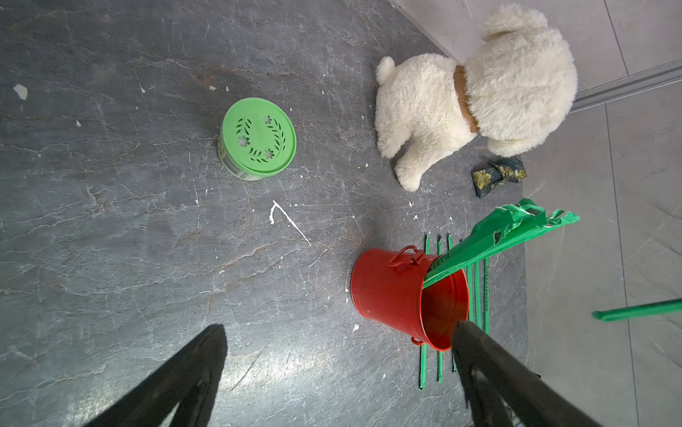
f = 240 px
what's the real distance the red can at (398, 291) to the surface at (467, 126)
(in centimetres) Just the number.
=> 21.9
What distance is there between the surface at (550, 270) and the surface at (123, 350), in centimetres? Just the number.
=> 93.8
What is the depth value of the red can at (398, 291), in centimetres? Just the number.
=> 25.5
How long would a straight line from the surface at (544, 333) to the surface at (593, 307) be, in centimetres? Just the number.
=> 13.9
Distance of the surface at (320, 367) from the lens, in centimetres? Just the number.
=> 28.9
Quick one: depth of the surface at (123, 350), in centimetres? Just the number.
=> 19.2
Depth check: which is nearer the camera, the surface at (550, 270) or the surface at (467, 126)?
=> surface at (467, 126)
